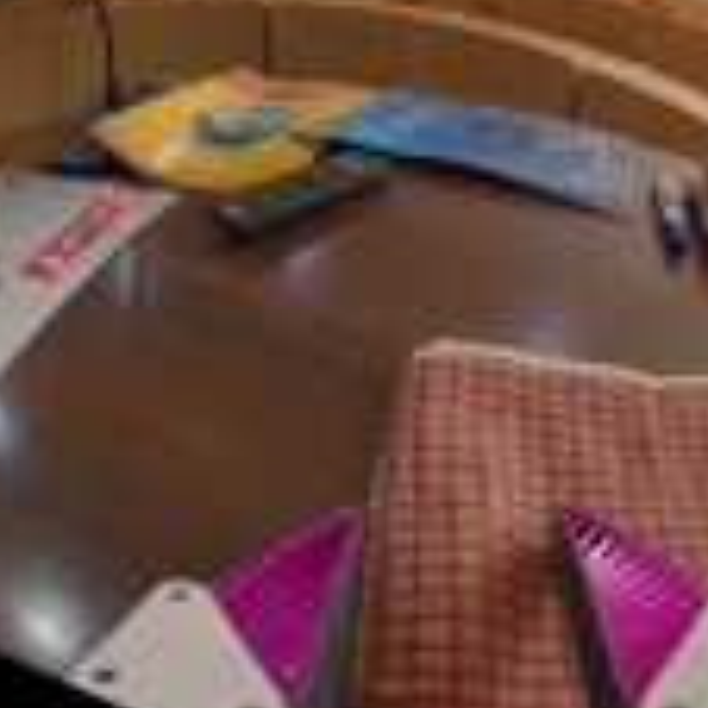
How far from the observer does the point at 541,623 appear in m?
0.155

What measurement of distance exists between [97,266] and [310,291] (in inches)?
5.98

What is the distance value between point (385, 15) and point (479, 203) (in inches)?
81.59

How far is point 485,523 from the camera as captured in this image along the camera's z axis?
0.183m

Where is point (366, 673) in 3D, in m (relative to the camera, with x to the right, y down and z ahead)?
(-0.001, 0.100, 0.151)

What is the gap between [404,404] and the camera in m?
0.238

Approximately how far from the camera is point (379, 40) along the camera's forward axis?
82.48 inches

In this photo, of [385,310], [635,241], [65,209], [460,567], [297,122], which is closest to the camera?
[460,567]

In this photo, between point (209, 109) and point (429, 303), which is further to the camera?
point (209, 109)

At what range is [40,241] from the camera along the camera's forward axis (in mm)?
359

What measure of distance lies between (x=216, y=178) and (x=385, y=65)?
2046mm

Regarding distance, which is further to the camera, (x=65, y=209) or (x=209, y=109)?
(x=209, y=109)

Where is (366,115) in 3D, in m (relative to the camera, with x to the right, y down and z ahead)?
(0.006, -0.233, 0.507)

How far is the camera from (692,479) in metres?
0.198

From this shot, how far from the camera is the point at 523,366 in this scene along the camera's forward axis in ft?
0.829

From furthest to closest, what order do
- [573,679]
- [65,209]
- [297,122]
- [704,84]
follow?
[704,84] → [297,122] → [65,209] → [573,679]

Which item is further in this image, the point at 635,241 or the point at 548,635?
the point at 635,241

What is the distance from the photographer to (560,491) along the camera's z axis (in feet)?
0.655

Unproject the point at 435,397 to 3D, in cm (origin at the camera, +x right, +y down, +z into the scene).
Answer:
(3.4, 1.9, 23.4)

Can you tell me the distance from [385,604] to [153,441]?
13.1cm

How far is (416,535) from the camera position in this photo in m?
0.182

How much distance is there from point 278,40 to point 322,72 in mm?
319

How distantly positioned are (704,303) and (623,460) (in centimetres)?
16.9
